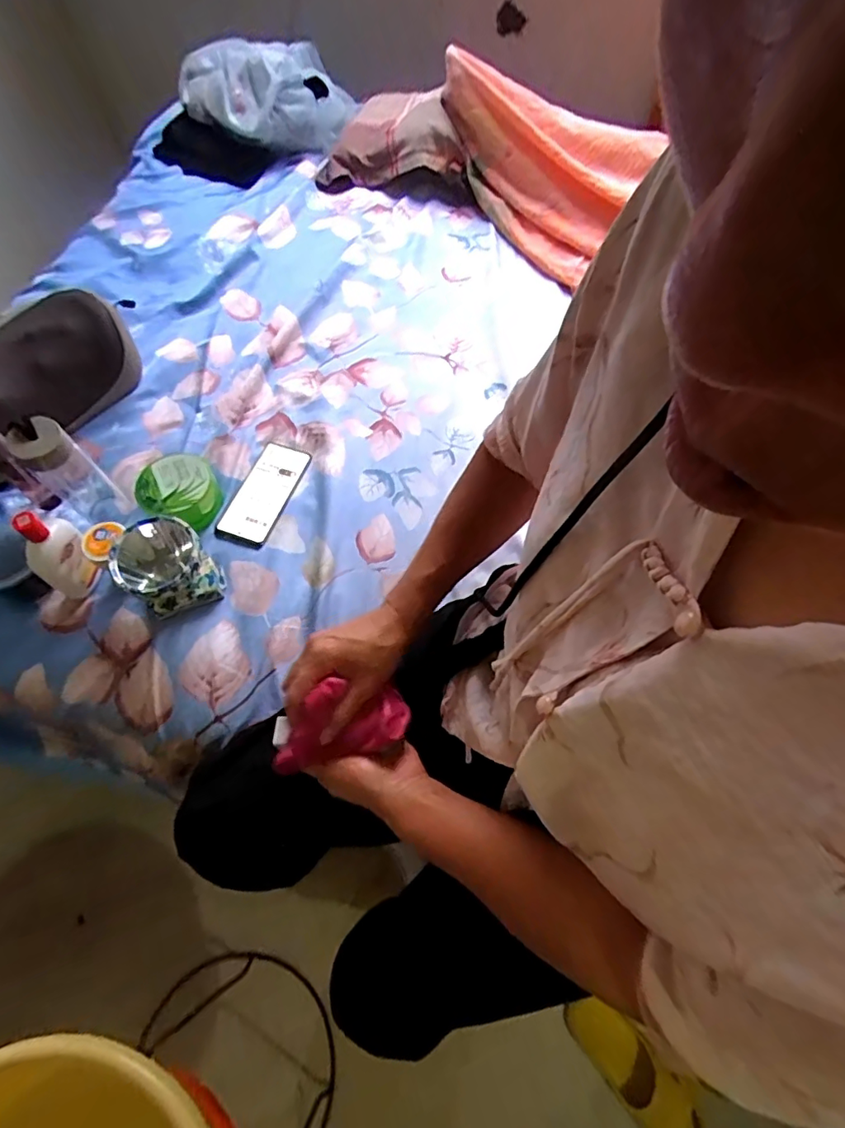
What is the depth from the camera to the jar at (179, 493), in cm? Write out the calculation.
Edges: (134, 495), (223, 495)
Actual size parallel to the image plane ≈ 12.0 cm
Size in pixels = 223 - 134 = 89 px
Focal length ≈ 520 px
Distance = focal length × actual size / size in pixels = 520 × 12.0 / 89 = 70.1 cm
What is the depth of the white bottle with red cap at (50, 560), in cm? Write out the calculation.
Edges: (33, 510), (74, 599)
Actual size parallel to the image plane ≈ 11.4 cm
Size in pixels = √((74 - 33)² + (599 - 510)²) = 98 px
Distance = focal length × actual size / size in pixels = 520 × 11.4 / 98 = 60.5 cm
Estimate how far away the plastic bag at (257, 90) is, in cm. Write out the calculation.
Edges: (178, 94), (356, 103)
Actual size parallel to the image plane ≈ 38.4 cm
Size in pixels = √((356 - 178)² + (103 - 94)²) = 178 px
Distance = focal length × actual size / size in pixels = 520 × 38.4 / 178 = 112.2 cm
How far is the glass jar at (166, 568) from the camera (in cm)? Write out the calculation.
Edges: (132, 524), (190, 609)
Actual size parallel to the image plane ≈ 12.3 cm
Size in pixels = √((190 - 132)² + (609 - 524)²) = 103 px
Distance = focal length × actual size / size in pixels = 520 × 12.3 / 103 = 62.1 cm
